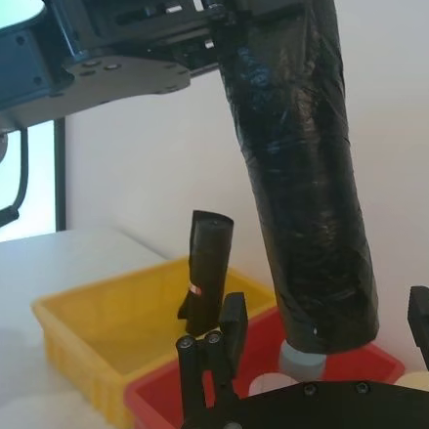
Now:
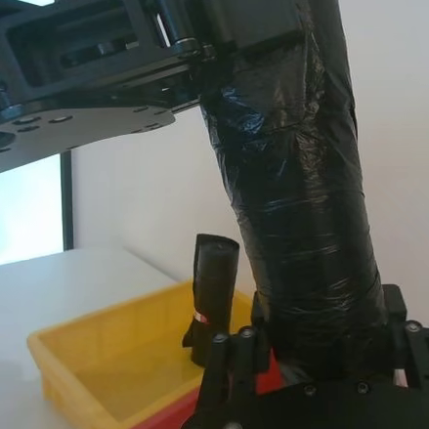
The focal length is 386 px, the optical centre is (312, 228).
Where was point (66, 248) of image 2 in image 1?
[59, 229]
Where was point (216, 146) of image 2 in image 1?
[230, 97]
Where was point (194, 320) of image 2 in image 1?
[190, 292]
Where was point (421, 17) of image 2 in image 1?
[406, 10]
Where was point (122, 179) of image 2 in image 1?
[117, 162]
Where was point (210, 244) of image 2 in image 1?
[206, 220]
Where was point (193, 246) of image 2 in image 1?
[188, 223]
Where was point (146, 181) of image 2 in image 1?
[141, 164]
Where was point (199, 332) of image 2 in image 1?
[195, 304]
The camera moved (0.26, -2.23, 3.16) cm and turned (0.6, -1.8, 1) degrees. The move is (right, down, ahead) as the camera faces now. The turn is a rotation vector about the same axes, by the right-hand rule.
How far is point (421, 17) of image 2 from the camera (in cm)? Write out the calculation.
Match in image 1: (406, 10)
Lens distortion: small
Corrected for the turn = (406, 10) rotated by (-0.6, 1.8, -1) degrees = (415, 12)
Parallax in x = 415 - 421 = -6 px, too small to triangulate
Estimated depth ≈ 36.4 cm
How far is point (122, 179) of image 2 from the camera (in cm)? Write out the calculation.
Match in image 1: (117, 162)
Lens distortion: small
Corrected for the turn = (117, 162) rotated by (-0.6, 1.8, -1) degrees = (131, 170)
Parallax in x = 131 - 122 = 9 px, too small to triangulate
Estimated depth ≈ 74.8 cm
